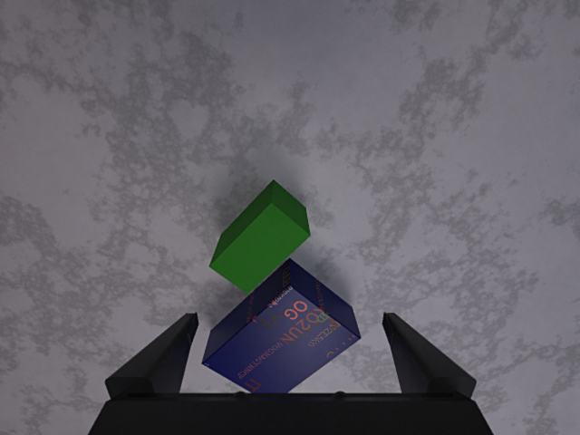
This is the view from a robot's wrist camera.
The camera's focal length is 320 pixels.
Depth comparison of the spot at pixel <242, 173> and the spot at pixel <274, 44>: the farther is the spot at pixel <242, 173>.
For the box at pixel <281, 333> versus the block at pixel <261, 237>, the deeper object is the box.
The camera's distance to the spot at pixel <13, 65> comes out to 17.9 cm.
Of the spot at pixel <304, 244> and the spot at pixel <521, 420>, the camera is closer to the spot at pixel <304, 244>.
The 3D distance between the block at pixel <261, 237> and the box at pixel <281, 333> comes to 8.1 cm.
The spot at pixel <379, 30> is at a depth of 17.5 cm.
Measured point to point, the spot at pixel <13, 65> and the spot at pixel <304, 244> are 20.4 cm apart.
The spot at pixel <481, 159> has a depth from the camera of 20.7 cm.
